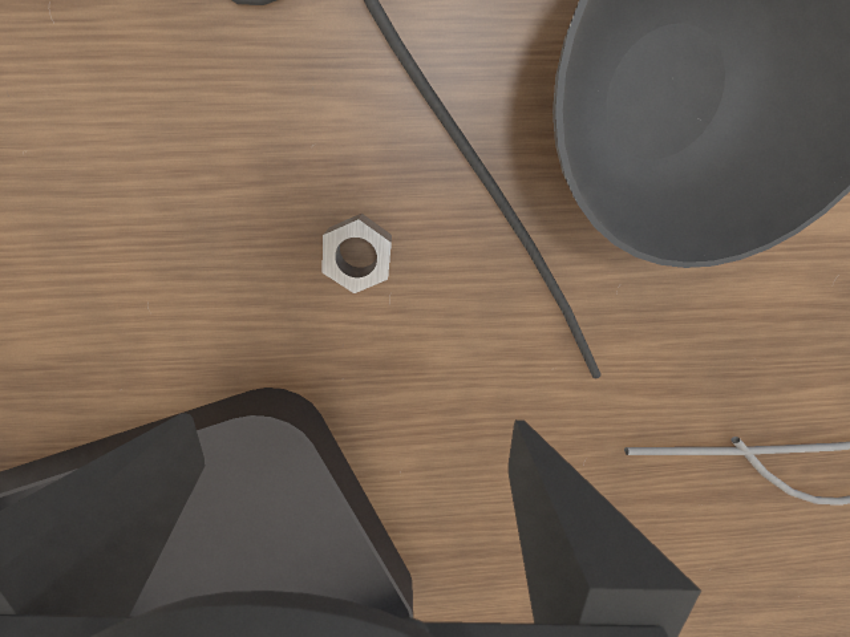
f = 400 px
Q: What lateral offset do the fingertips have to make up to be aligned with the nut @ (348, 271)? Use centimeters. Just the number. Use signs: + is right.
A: -2.8
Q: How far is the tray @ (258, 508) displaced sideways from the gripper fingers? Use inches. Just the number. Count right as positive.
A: -4.7
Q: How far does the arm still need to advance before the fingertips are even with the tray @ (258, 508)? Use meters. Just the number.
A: 0.148
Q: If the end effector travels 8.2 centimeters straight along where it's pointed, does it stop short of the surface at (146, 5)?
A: yes
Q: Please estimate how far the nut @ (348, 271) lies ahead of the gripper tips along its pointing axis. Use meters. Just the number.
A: 0.147
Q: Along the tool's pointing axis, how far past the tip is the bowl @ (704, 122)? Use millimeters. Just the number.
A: 171
